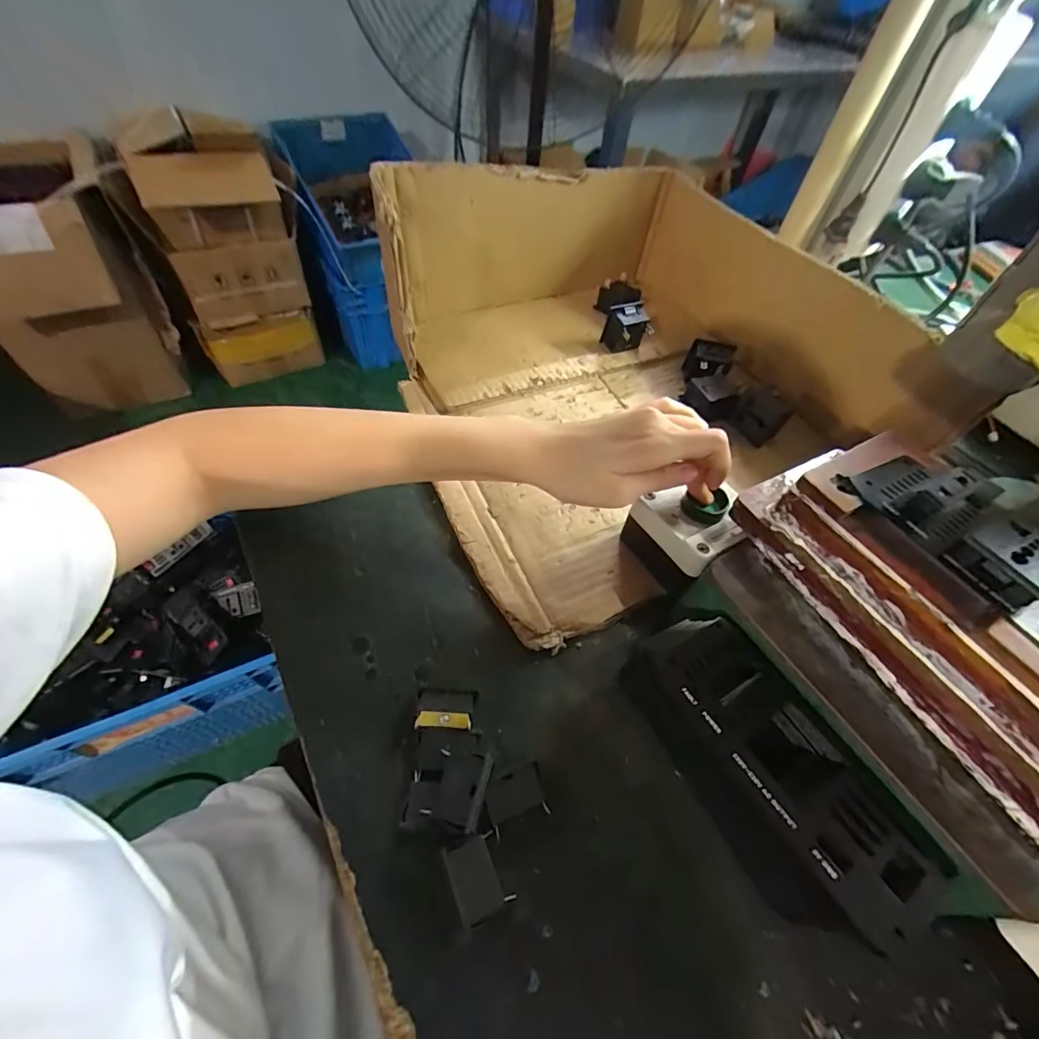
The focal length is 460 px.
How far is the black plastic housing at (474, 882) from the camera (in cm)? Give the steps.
Opposite edges: (452, 845), (490, 917)
Real size: about 4.0 cm
Apparent size = sqrt((490 - 452)^2 + (917 - 845)^2) = 81 px
Depth = focal length * real size / apparent size = 460 * 4.0 / 81 = 22.7 cm
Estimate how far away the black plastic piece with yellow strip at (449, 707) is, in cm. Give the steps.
Opposite edges: (416, 710), (474, 710)
Real size: about 3.4 cm
Apparent size = 474 - 416 = 58 px
Depth = focal length * real size / apparent size = 460 * 3.4 / 58 = 27.0 cm
